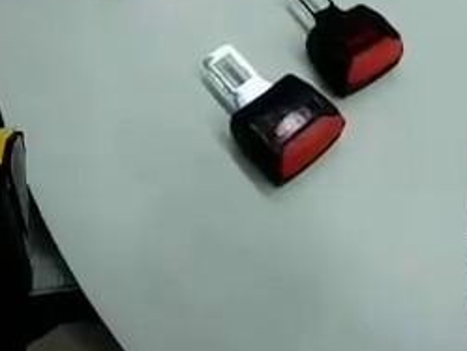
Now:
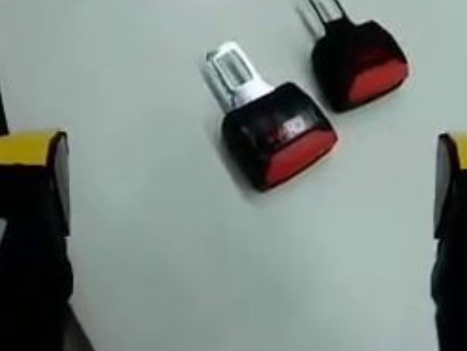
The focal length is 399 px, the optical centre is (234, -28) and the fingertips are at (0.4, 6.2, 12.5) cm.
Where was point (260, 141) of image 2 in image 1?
[270, 136]
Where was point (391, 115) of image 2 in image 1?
[393, 92]
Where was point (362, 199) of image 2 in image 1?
[379, 176]
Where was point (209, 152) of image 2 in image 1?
[220, 154]
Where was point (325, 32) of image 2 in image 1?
[315, 23]
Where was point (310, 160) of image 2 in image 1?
[322, 147]
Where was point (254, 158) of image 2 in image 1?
[266, 154]
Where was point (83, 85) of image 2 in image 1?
[85, 108]
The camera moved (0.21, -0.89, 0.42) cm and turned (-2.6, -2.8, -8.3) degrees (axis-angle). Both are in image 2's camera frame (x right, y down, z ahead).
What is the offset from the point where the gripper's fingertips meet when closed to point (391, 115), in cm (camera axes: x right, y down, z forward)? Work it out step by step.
In image 1: (393, 92)
Lens distortion: too large to triangulate
Depth by eye ≈ 23.0 cm
Right of the camera ≈ 10.0 cm
Down from the camera ≈ 9.1 cm
From the fingertips = (right, down, depth) − fingertips = (10.0, 9.1, 23.0) − (0.4, 6.2, 12.5) = (9.6, 2.9, 10.5) cm
Between the fingers? no
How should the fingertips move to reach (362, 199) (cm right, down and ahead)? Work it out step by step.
In image 1: (379, 176)
Lens distortion: too large to triangulate
Depth by eye ≈ 19.1 cm
Right of the camera ≈ 7.3 cm
Down from the camera ≈ 12.9 cm
From the fingertips = (right, down, depth) − fingertips = (7.3, 12.9, 19.1) − (0.4, 6.2, 12.5) = (6.9, 6.7, 6.6) cm
Between the fingers? no
